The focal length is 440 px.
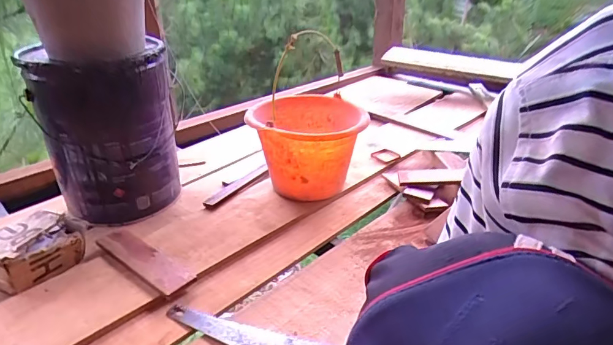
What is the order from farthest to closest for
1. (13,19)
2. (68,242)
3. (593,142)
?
1. (13,19)
2. (68,242)
3. (593,142)

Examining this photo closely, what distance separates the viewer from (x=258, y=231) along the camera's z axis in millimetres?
937

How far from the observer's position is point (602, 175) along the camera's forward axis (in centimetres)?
22.3

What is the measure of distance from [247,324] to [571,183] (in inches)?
23.55

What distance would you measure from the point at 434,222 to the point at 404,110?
683mm

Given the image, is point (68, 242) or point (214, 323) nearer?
point (214, 323)

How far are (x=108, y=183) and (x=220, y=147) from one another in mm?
450

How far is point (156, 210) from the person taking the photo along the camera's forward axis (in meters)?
1.00

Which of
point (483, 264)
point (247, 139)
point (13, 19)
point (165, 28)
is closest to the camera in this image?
point (483, 264)

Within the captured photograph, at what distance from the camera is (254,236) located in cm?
92.0

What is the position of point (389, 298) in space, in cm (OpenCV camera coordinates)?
(3.5, 5.3, 18.4)

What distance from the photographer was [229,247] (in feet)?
2.91

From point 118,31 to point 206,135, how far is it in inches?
22.62

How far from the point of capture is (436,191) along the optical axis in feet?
3.27

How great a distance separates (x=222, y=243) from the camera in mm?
899

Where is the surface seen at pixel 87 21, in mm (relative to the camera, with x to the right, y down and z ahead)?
(-362, -249, 724)

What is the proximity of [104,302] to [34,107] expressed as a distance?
38.0cm

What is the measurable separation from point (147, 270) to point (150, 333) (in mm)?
127

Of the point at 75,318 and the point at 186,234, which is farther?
the point at 186,234

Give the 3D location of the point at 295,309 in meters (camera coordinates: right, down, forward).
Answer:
(-0.018, 0.236, 0.754)

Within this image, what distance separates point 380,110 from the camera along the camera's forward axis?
1.54 meters

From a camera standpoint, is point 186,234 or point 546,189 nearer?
point 546,189

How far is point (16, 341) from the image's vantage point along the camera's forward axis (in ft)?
2.21
